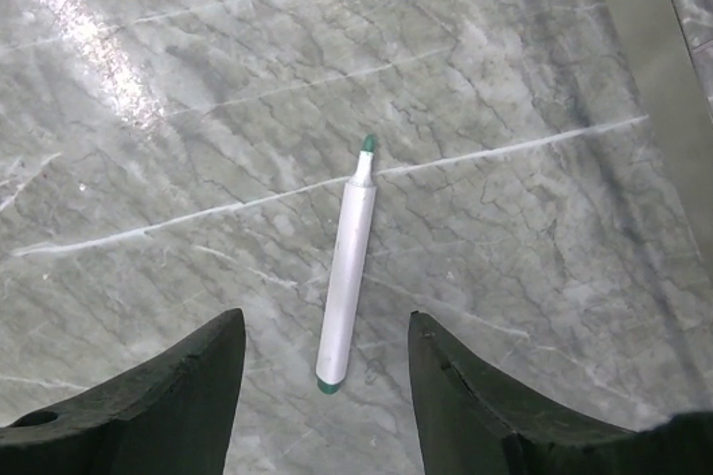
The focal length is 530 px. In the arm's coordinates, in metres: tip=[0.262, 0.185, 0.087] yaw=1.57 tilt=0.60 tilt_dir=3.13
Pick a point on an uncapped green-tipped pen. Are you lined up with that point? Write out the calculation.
Uncapped green-tipped pen: pixel (346, 275)
Going straight down, the gripper lands at: (329, 254)
Offset right in the image: about 0.007 m
Offset up in the image: about -0.008 m
Image right, in the arm's axes = (cos(yaw), sin(yaw)) = (cos(1.57), sin(1.57)) = (0.001, 1.000)
Image up, in the arm's axes = (-sin(yaw), cos(yaw)) = (-1.000, 0.001)
Move = offset right * image right + offset up * image up = 0.007 * (0.001, 1.000) + (-0.008) * (-1.000, 0.001) = (0.008, 0.007) m
Target = tip + move = (0.262, 0.185) + (0.008, 0.007) = (0.270, 0.192) m
Length of the move = sqrt(0.008^2 + 0.007^2) = 0.011 m
Lined up (within 0.02 m)? 0.011 < 0.02, so yes
